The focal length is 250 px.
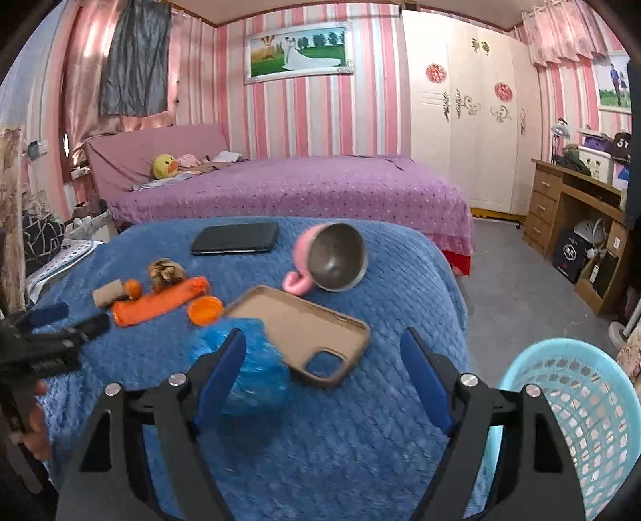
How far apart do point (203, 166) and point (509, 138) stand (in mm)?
3049

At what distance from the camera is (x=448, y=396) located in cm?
6.4

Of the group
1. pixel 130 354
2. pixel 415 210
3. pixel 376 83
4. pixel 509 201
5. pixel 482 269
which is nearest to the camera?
pixel 130 354

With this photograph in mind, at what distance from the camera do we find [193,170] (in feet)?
6.25

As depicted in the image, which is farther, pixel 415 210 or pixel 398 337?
pixel 415 210

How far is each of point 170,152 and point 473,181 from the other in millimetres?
2945

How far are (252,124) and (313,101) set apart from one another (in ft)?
2.66

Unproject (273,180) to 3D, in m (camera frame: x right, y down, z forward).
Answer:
(-0.232, -0.406, 1.145)

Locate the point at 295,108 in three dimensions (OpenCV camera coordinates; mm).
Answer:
(-300, -1822, 2498)

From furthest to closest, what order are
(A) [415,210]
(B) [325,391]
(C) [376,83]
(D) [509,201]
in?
(C) [376,83] > (D) [509,201] > (A) [415,210] > (B) [325,391]

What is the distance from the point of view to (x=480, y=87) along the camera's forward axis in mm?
1539

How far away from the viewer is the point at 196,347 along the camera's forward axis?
0.16 metres

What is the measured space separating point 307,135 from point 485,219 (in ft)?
7.21

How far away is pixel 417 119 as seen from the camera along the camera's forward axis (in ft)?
6.05

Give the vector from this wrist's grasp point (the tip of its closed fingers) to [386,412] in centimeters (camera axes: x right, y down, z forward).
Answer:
(4.5, 6.9, 1.8)

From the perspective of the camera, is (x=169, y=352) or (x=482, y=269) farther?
(x=482, y=269)

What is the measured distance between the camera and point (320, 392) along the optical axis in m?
0.17

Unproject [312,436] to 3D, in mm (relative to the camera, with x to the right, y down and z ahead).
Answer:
(-6, 115, 135)

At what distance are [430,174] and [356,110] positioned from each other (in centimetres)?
177.8

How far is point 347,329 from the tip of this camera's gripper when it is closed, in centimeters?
10.0

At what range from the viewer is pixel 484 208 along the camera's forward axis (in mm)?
2099

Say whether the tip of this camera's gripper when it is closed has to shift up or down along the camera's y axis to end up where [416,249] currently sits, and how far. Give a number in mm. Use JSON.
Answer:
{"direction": "up", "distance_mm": 57}

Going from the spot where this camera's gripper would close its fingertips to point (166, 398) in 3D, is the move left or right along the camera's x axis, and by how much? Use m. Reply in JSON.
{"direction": "left", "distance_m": 0.049}

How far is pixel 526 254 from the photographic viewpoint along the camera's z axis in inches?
55.79

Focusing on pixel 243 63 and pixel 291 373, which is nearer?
pixel 291 373

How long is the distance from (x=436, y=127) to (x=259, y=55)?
2262 mm

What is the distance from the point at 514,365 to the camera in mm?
160
